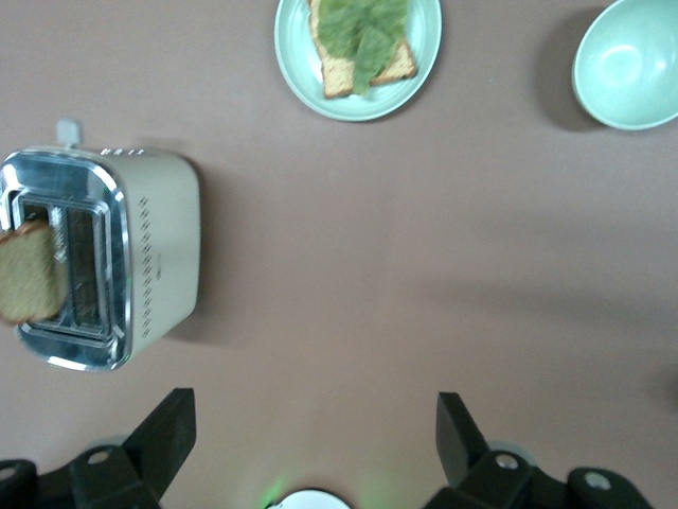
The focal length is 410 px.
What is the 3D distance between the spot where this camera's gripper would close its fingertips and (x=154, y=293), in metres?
0.395

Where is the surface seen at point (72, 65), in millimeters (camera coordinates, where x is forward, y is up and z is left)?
(570, 271, 378)

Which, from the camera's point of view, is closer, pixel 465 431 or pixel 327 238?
pixel 465 431

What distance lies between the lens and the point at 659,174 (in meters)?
0.494

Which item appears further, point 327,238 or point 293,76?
point 327,238

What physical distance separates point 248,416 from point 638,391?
0.582 metres

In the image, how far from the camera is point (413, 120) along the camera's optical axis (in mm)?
522

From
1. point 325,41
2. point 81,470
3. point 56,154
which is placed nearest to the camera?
point 81,470

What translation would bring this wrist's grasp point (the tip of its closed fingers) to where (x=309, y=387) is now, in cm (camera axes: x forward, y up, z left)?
(48.1, -14.0, 4.1)

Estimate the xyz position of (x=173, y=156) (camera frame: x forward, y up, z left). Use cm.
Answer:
(55.2, 13.9, 22.8)

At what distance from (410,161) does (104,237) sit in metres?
0.371

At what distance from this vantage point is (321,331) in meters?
0.617

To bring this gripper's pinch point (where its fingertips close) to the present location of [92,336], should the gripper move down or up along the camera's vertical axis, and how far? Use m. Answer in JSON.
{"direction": "down", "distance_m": 0.027}

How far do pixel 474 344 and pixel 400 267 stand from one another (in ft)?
0.501

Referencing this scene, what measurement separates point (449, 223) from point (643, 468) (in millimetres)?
460

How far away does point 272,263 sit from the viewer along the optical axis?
601 millimetres

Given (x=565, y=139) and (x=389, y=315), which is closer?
(x=565, y=139)

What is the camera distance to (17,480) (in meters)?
0.095

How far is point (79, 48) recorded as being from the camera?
56.3cm

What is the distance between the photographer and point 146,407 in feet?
2.314

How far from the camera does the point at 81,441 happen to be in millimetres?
749

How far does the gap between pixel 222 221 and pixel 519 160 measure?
0.411 meters

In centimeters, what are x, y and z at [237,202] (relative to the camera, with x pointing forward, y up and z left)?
(58.6, 8.1, 14.9)

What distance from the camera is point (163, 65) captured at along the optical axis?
552 millimetres

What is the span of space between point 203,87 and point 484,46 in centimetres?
36.4

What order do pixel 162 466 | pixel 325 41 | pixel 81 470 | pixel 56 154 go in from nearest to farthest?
pixel 81 470, pixel 162 466, pixel 56 154, pixel 325 41

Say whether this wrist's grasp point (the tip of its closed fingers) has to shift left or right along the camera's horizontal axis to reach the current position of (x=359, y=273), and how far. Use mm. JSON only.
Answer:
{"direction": "right", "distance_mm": 35}
